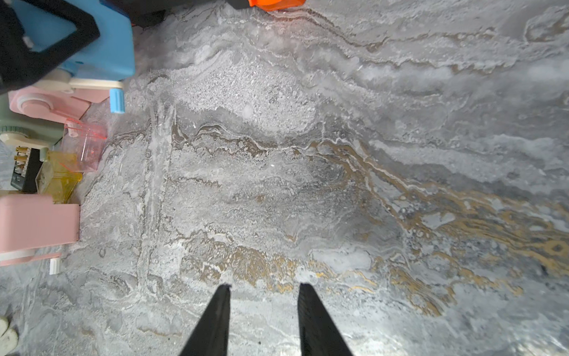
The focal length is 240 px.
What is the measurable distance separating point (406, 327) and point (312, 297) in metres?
0.102

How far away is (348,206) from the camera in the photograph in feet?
0.566

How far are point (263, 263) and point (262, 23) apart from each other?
7.87 inches

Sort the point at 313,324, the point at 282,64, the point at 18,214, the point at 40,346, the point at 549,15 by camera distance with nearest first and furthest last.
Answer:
the point at 313,324 → the point at 549,15 → the point at 282,64 → the point at 18,214 → the point at 40,346

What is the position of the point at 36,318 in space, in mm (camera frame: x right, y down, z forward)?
(-378, 198, 344)

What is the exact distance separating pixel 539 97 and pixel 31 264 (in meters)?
0.627

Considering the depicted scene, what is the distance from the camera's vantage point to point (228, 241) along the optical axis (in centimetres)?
21.1

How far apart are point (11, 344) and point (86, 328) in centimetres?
21.6

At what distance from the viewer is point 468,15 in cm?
15.1

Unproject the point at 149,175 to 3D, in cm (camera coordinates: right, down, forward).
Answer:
(-15.6, -0.4, 26.4)

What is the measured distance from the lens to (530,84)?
138mm

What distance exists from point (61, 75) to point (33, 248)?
0.740 feet

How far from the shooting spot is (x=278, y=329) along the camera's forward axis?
0.187 m

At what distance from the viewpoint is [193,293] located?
223 millimetres

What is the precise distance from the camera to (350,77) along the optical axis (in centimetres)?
17.8

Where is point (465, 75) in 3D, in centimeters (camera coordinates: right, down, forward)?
(10.8, -5.8, 14.9)

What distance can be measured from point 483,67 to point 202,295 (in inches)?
10.28

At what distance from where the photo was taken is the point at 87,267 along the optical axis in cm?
29.9

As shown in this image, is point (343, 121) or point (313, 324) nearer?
point (313, 324)

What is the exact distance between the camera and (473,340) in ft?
0.465

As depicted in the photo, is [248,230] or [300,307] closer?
[300,307]

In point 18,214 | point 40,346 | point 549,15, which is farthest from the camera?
point 40,346
